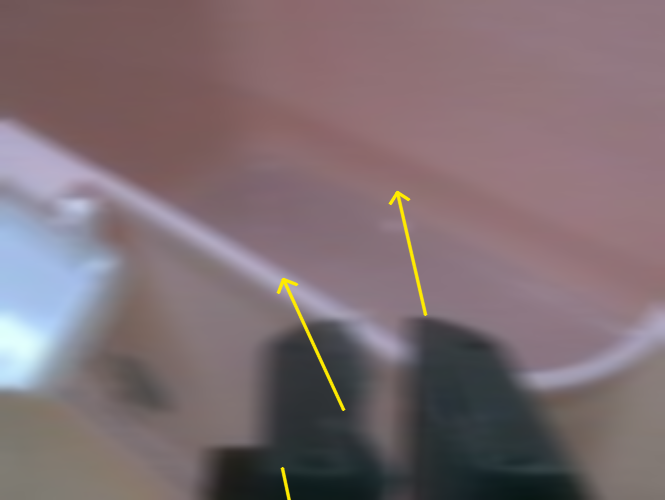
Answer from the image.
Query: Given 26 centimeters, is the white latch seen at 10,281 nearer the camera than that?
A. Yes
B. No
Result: A. Yes
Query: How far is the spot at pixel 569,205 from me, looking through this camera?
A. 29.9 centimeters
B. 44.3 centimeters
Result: A. 29.9 centimeters
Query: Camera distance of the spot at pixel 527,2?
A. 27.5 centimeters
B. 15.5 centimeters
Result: A. 27.5 centimeters
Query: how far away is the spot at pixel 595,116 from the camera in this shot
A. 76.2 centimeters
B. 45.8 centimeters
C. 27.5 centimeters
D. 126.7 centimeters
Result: C. 27.5 centimeters
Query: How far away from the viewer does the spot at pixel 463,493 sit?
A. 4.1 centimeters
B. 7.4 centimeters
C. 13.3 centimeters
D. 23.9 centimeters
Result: B. 7.4 centimeters
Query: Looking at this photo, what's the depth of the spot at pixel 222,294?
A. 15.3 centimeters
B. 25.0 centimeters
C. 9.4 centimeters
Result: A. 15.3 centimeters
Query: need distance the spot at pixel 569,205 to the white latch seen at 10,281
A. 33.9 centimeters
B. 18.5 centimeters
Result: B. 18.5 centimeters
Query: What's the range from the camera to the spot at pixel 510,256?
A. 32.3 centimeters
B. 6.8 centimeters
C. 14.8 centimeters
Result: A. 32.3 centimeters
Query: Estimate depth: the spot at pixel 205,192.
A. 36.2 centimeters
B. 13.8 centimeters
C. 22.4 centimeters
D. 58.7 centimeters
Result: A. 36.2 centimeters
